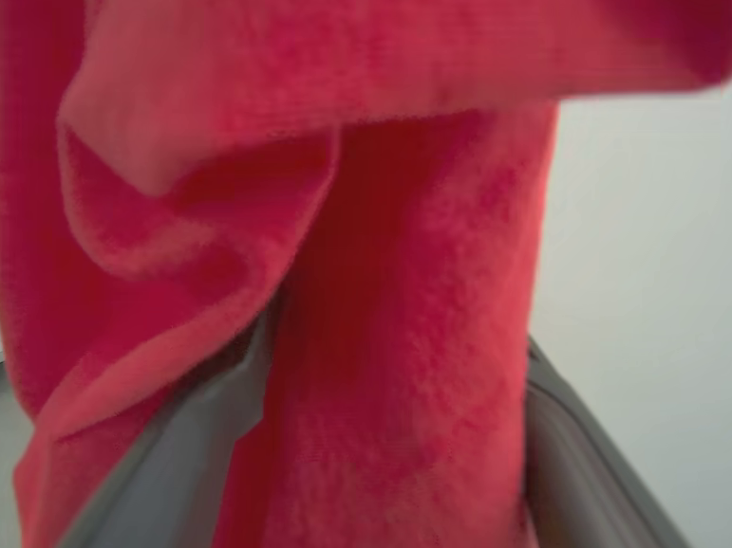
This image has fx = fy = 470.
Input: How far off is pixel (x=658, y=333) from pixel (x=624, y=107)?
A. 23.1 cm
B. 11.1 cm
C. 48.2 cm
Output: A
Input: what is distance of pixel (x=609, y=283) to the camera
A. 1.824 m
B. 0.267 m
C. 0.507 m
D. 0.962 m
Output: C
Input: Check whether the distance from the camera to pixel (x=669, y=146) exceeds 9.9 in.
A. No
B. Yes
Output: B
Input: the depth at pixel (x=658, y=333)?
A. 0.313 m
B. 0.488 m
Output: B
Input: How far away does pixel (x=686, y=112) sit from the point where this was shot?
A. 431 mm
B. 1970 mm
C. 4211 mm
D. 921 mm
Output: A
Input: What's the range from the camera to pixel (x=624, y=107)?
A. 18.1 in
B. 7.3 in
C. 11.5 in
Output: A
